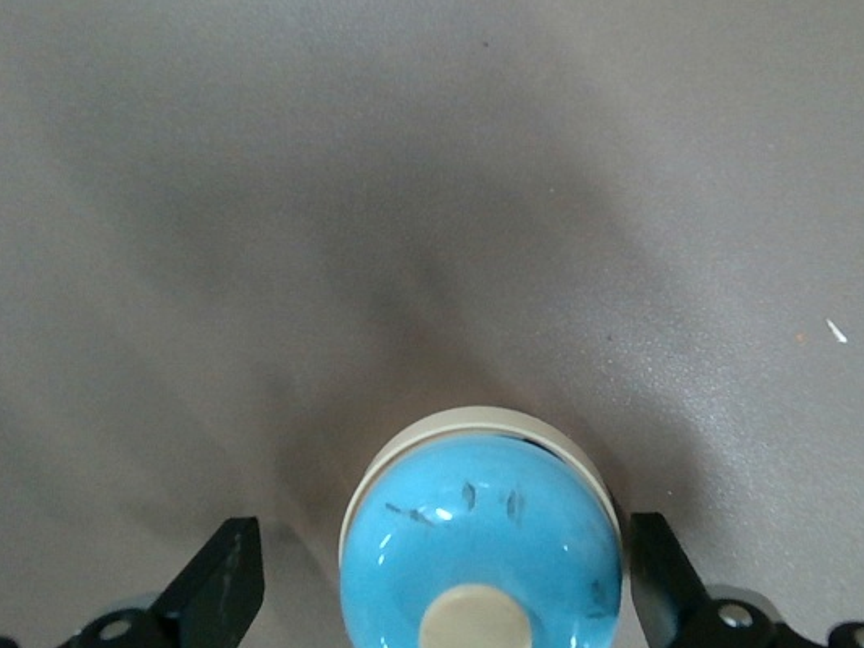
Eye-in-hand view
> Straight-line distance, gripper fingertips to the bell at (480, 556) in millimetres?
54 mm
